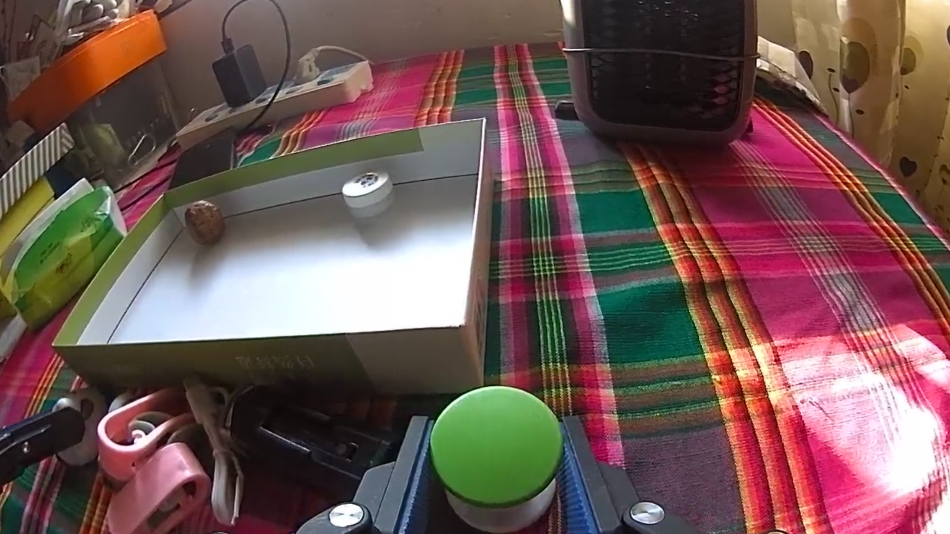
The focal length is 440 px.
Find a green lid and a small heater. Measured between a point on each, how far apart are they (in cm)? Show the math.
Green lid: pixel (496, 455), depth ≈ 10.3 cm
Small heater: pixel (659, 51), depth ≈ 19.9 cm
Offset in the image plane ≈ 20.1 cm
Depth offset = 19.9 - 10.3 = 9.6 cm
Total distance = √(offset in the image plane² + depth offset²) = √(20.1² + 9.6²) = 22.3 cm
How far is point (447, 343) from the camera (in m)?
0.130
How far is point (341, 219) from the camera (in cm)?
23.4
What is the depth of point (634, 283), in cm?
17.3
